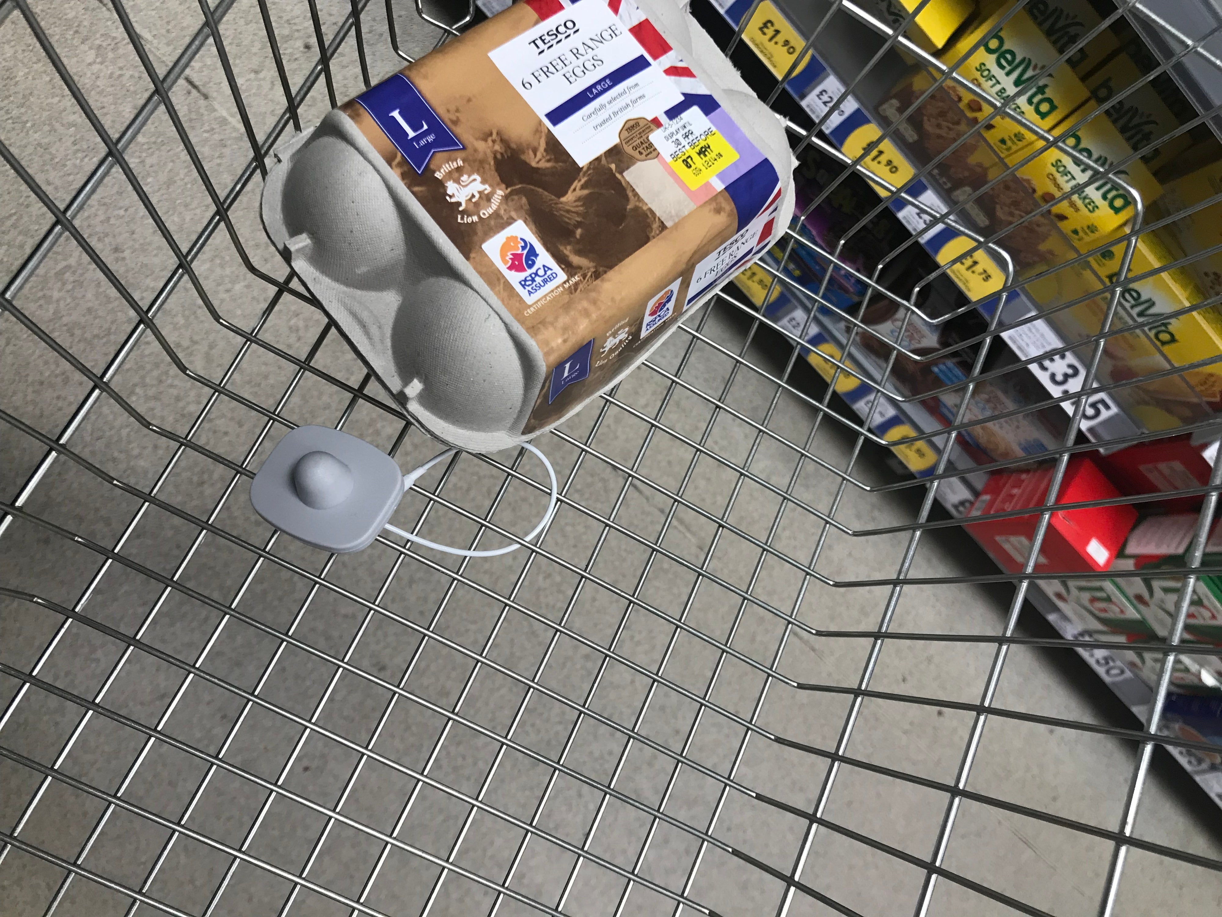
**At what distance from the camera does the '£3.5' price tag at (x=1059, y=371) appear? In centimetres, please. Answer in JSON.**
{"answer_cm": 63}

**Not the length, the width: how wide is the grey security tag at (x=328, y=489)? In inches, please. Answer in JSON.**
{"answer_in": 2}

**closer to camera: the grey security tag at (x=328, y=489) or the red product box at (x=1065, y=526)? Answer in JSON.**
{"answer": "grey security tag"}

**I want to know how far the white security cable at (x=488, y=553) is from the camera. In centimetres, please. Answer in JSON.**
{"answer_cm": 46}

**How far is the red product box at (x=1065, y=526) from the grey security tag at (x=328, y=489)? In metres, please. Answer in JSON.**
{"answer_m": 0.45}

